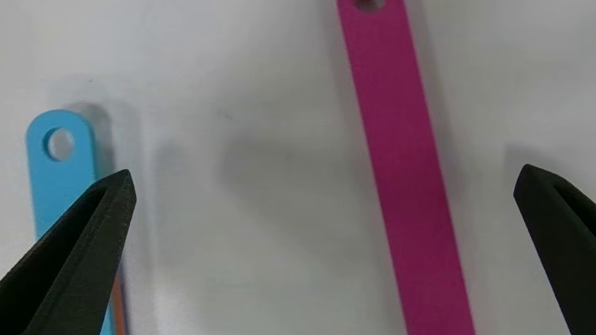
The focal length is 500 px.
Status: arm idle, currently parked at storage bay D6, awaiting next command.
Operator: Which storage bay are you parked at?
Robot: Bay D6
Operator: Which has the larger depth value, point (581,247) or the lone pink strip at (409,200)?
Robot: lone pink strip at (409,200)
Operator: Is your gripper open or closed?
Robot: Open
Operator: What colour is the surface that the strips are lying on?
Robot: Whitish grey
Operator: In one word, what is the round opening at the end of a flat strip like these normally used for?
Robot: Hanging
